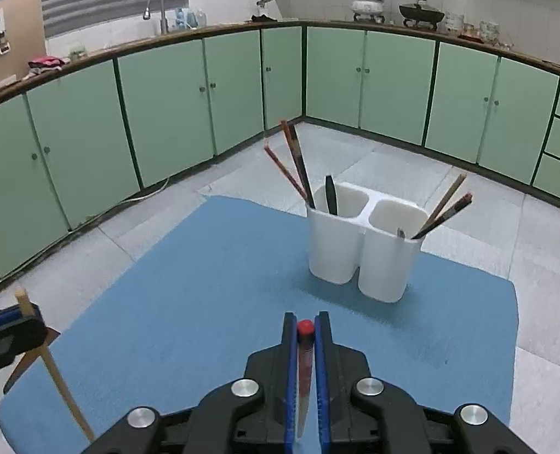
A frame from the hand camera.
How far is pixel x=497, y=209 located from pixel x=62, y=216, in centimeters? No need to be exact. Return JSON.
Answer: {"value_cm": 214}
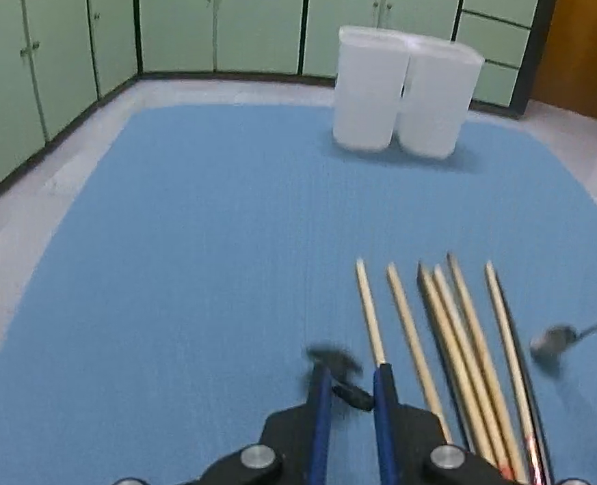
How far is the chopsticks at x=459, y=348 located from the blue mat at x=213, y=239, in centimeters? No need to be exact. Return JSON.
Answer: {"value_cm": 20}
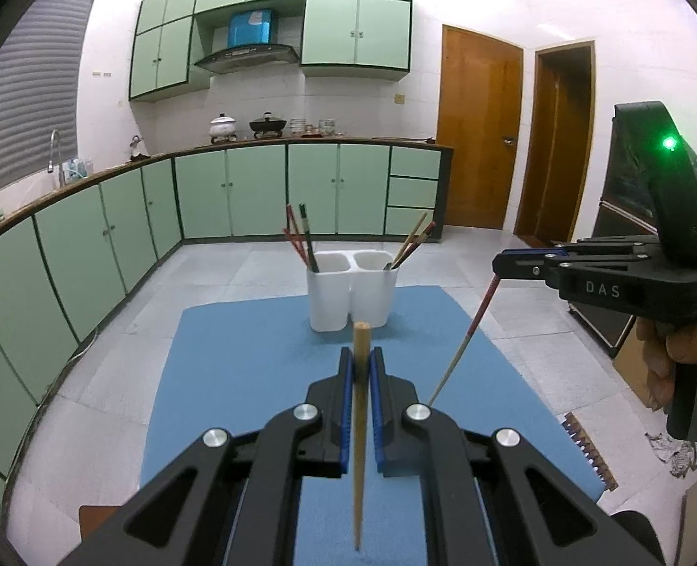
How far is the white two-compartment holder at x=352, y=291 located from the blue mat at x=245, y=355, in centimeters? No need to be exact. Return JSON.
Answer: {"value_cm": 21}
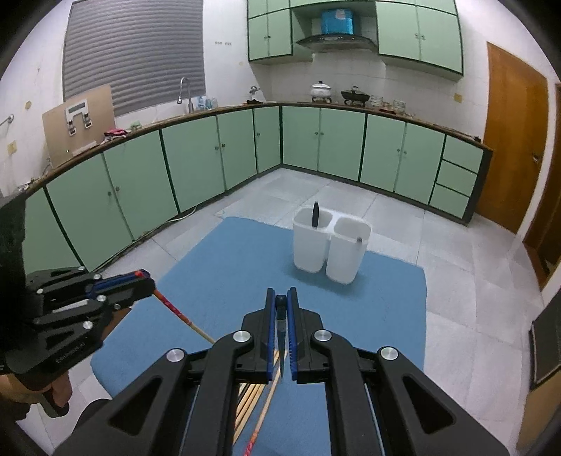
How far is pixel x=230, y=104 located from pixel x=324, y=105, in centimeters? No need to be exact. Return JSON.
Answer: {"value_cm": 109}
